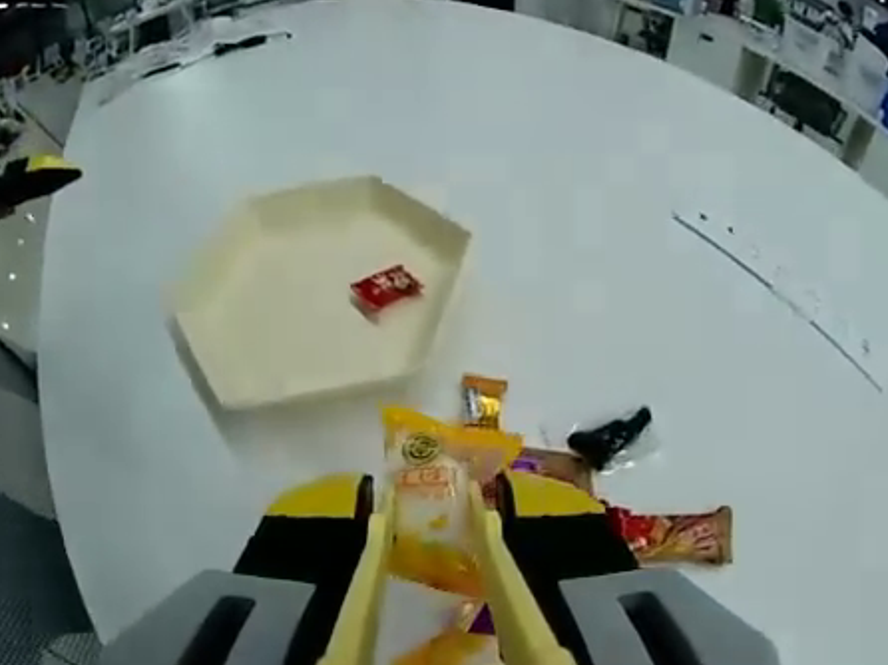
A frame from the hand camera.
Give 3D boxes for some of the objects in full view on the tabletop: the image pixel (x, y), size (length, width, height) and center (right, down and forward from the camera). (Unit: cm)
red snack packet: [373, 293], [4.2, 2.7, 1.8], [-4.0, -2.7, 28.8] cm

